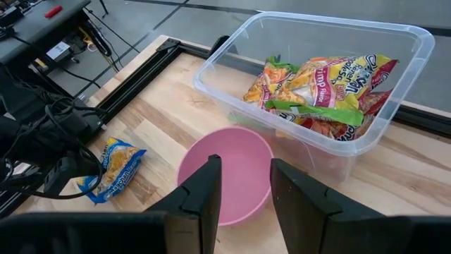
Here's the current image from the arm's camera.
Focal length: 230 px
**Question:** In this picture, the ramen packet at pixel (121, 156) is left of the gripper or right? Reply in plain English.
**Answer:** The lateral correction needed for the ramen packet at pixel (121, 156) is to the left.

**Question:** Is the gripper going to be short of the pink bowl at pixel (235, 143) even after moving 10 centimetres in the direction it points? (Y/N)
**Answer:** Y

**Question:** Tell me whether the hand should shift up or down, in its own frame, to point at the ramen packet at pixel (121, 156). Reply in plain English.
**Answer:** For pointing at the ramen packet at pixel (121, 156), the required vertical shift in gripper coordinates is down.

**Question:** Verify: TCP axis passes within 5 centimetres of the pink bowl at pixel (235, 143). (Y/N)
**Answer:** N

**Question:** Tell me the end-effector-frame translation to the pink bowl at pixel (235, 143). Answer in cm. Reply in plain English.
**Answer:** Using the gripper's own axes, the move from the fingertips to the pink bowl at pixel (235, 143) is 0.5 centimetres right, 10.1 centimetres down and 24.9 centimetres forward.

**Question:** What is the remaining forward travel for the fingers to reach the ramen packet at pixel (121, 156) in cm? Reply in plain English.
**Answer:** Moving straight along its axis, the tool tip reaches the level of the ramen packet at pixel (121, 156) after 32.6 centimetres.

